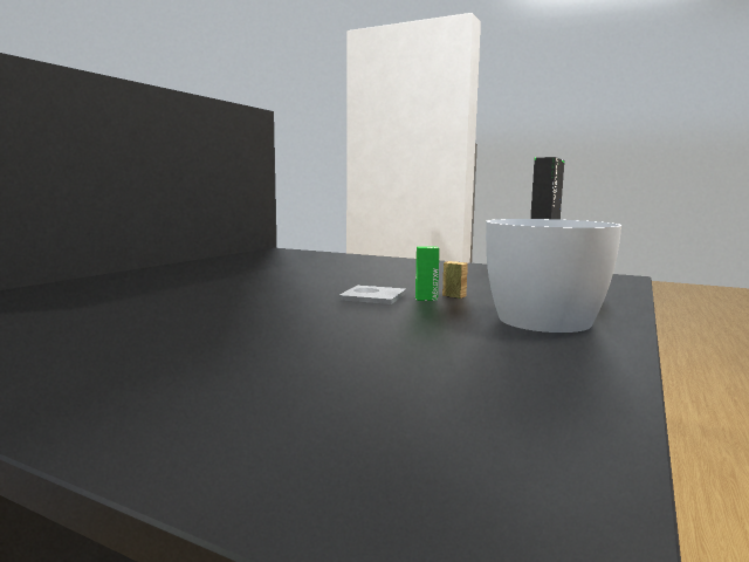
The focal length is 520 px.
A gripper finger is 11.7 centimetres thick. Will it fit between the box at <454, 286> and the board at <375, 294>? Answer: no
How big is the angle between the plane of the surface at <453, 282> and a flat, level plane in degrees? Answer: approximately 90°
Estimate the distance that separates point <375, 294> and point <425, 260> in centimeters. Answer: approximately 9.2 centimetres
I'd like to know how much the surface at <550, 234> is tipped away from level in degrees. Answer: approximately 89°
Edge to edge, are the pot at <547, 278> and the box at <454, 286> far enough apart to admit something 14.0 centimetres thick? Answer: no
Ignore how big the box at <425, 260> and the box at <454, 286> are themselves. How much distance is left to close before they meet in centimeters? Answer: approximately 2.3 centimetres
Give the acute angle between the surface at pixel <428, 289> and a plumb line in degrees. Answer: approximately 0°
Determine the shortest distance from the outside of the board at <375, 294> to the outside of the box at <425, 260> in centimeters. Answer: approximately 2.3 centimetres
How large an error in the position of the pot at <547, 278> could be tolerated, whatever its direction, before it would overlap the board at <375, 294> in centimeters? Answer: approximately 14.7 centimetres
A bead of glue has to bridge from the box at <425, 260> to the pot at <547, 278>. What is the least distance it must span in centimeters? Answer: approximately 9.0 centimetres
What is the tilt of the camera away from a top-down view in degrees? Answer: approximately 80°
